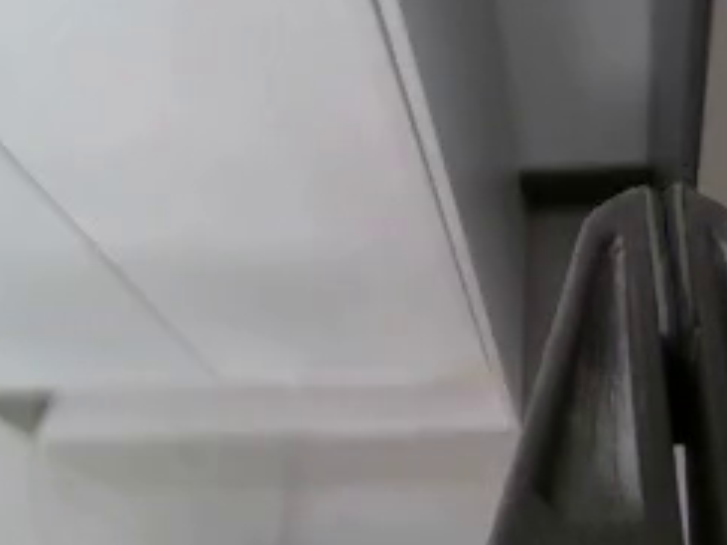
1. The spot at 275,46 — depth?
The distance between the lens and the spot at 275,46 is 63.4 cm.
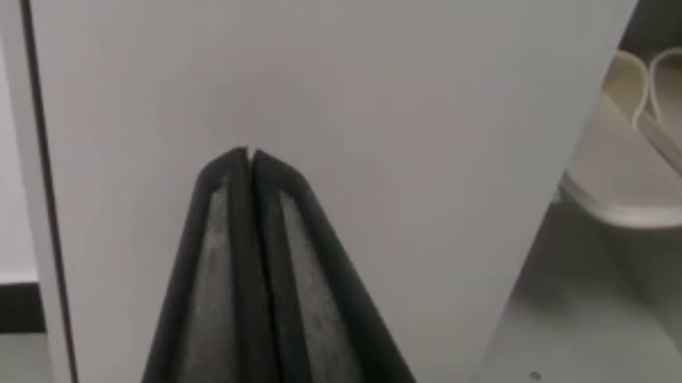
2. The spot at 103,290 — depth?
The distance between the lens and the spot at 103,290 is 38.7 cm.
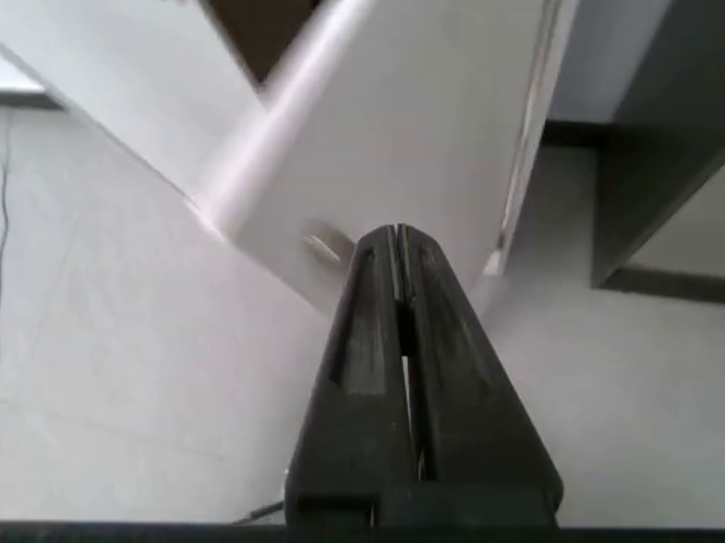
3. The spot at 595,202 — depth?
The distance between the lens and the spot at 595,202 is 93.0 cm.
